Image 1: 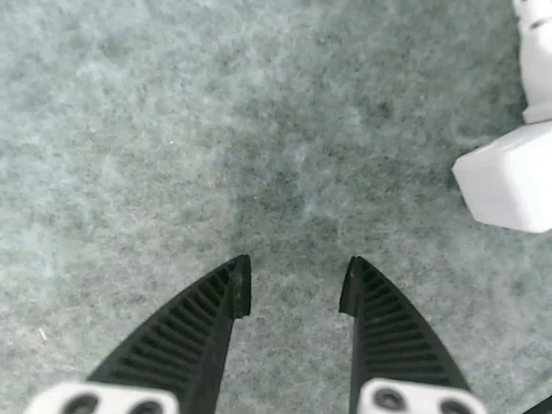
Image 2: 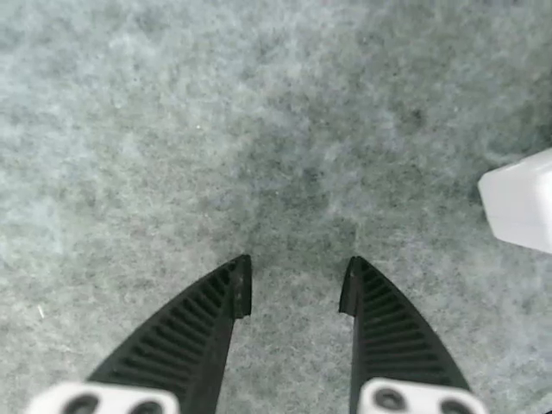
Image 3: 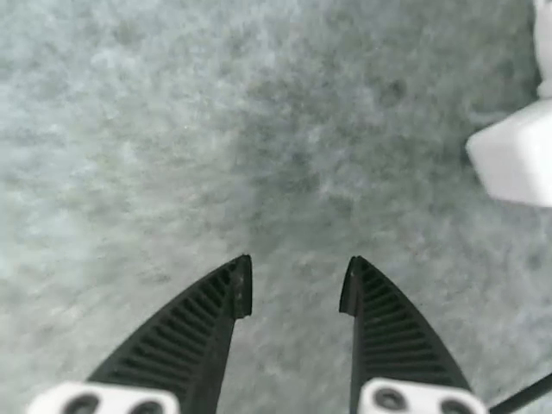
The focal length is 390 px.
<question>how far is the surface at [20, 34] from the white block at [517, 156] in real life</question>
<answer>Best guess: 5.5 inches.</answer>
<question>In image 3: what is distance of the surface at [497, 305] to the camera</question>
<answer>Close to 5.4 inches.</answer>
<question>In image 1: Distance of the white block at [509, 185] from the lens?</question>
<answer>The white block at [509, 185] sits about 3.7 inches away.</answer>
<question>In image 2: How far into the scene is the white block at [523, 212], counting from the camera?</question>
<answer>Roughly 4.0 inches from the viewpoint.</answer>
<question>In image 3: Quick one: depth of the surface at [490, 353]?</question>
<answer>I'd estimate 5.7 inches.</answer>
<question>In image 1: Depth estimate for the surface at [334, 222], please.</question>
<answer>4.9 inches or so.</answer>
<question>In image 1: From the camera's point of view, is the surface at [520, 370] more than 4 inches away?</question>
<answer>Yes.</answer>
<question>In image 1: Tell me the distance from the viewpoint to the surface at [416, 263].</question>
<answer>Approximately 5.1 inches.</answer>
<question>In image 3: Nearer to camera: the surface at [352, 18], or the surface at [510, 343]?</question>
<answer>The surface at [352, 18] is nearer.</answer>
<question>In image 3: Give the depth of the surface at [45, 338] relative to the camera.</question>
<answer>The depth is 5.8 inches.</answer>
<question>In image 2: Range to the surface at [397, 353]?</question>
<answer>I'd say 3.6 inches.</answer>
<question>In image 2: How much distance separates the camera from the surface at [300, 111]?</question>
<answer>Roughly 4.5 inches from the viewpoint.</answer>
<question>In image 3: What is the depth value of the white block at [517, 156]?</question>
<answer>Depth: 3.8 inches.</answer>
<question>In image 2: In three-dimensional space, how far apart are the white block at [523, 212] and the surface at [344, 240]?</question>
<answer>Roughly 1.9 inches.</answer>
